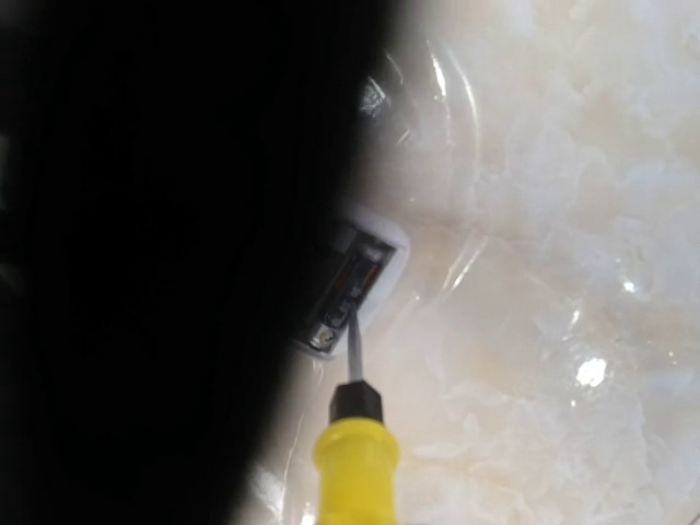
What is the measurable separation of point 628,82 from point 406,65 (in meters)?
0.085

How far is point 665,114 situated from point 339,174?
0.127 meters

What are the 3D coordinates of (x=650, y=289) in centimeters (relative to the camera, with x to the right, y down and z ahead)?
(11.7, 1.0, 19.8)

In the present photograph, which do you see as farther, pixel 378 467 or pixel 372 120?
pixel 372 120

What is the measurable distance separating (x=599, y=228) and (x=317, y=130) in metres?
0.109

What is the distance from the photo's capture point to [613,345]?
0.200 m

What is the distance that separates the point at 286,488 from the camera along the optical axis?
8.08 inches

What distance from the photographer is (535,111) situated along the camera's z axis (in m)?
0.193

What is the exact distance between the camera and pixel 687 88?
0.629 feet

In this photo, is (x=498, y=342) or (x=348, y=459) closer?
(x=348, y=459)

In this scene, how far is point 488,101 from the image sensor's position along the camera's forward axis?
0.192 metres

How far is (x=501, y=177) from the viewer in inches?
7.67

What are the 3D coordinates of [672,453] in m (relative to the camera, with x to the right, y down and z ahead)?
(0.136, 0.079, 0.205)

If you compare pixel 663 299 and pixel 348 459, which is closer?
pixel 348 459

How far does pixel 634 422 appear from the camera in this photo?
8.00 inches

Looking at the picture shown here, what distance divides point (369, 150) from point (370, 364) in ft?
0.252

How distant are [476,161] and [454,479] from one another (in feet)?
0.394

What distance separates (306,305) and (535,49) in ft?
0.407

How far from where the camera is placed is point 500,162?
0.638ft

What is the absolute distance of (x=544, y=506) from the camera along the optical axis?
0.206 metres

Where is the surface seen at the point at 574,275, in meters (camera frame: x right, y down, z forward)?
(0.085, 0.005, 0.198)
